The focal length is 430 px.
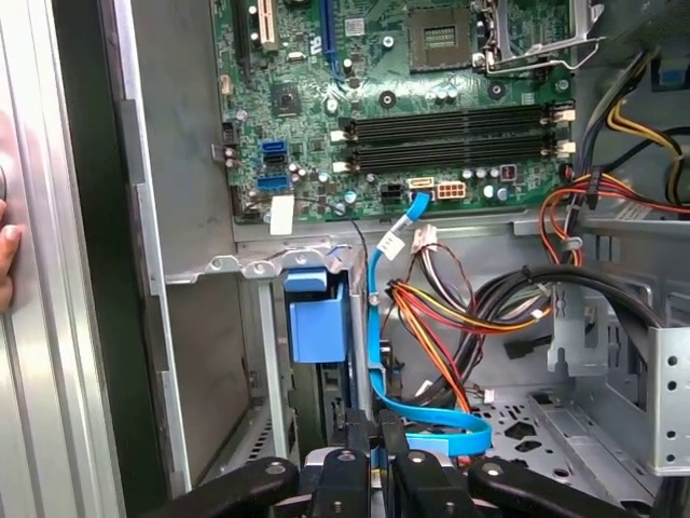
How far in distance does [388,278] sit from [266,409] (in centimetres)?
13.1

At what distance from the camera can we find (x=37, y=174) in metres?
0.346

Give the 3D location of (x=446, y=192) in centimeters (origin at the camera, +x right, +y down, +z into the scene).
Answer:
(7.1, -5.0, 29.7)

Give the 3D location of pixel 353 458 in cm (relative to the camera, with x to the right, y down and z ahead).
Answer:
(0.2, 5.1, 11.3)

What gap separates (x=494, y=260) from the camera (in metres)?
0.319

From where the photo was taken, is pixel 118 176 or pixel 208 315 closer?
pixel 118 176

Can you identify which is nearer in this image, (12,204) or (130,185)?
(130,185)

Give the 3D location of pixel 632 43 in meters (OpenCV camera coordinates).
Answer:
(0.174, -0.134, 0.256)

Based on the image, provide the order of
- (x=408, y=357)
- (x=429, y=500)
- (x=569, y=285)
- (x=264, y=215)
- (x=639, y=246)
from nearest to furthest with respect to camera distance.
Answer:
(x=429, y=500), (x=639, y=246), (x=569, y=285), (x=264, y=215), (x=408, y=357)

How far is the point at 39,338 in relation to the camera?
14.27 inches

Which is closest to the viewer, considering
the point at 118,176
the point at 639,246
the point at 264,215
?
the point at 118,176

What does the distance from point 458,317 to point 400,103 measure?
15.5cm

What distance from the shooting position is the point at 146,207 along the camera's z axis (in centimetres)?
16.7

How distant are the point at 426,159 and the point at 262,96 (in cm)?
12.6

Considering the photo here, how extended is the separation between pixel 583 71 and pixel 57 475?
539mm

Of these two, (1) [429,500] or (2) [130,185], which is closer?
(1) [429,500]

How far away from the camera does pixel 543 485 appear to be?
0.325 feet

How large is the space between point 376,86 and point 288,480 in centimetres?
26.7

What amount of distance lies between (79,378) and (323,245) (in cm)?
24.5

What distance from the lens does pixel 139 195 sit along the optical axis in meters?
0.167

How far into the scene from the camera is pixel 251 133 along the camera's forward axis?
0.309m

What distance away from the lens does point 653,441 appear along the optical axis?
0.169m

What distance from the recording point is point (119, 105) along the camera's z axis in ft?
0.527
